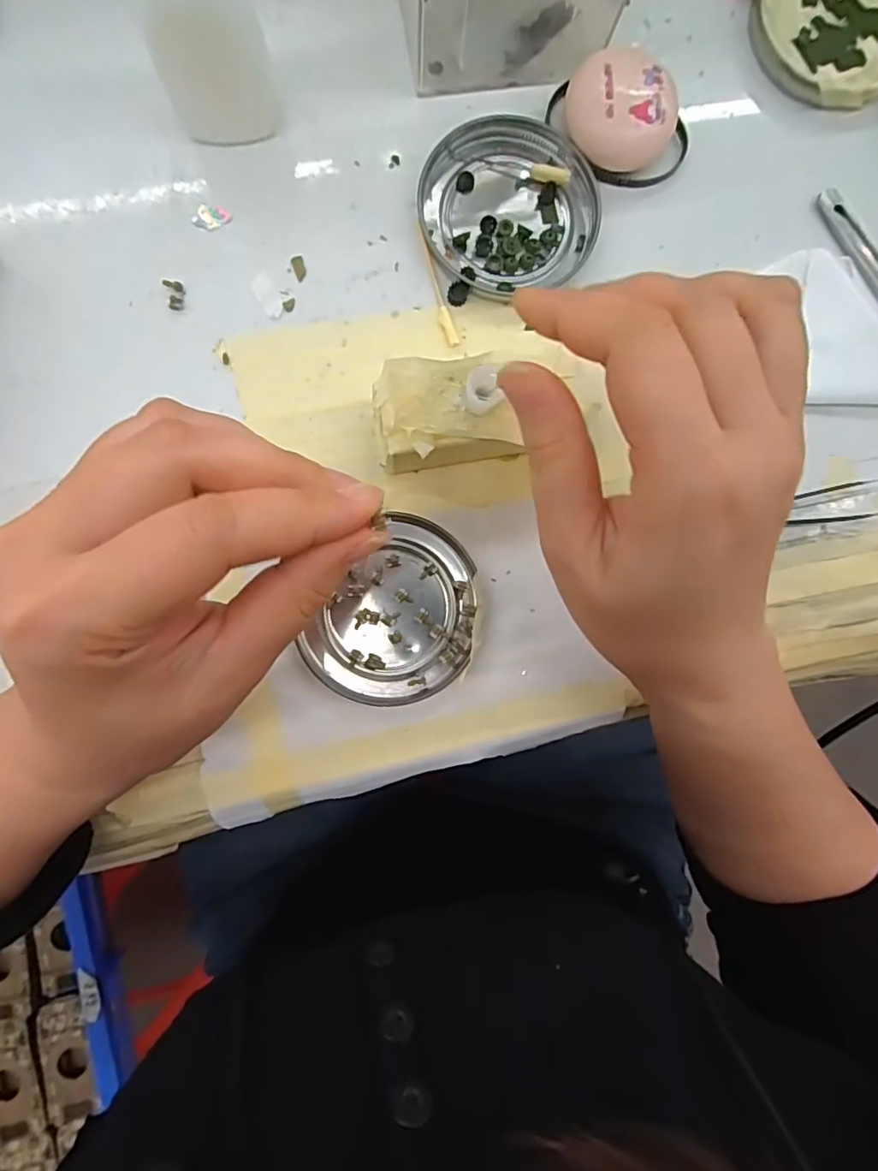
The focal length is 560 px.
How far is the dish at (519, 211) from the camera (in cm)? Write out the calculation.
Edges: (508, 114), (508, 302)
Physical size ≈ 8.4 cm
Apparent size = 302 − 114 = 188 px
Distance from the camera = focal length × physical size / apparent size = 560 × 8.4 / 188 = 25.0 cm
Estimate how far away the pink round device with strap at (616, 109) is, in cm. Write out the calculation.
Edges: (580, 66), (675, 171)
Physical size ≈ 6.2 cm
Apparent size = √((675 − 580)² + (171 − 66)²) = 142 px
Distance from the camera = focal length × physical size / apparent size = 560 × 6.2 / 142 = 24.5 cm
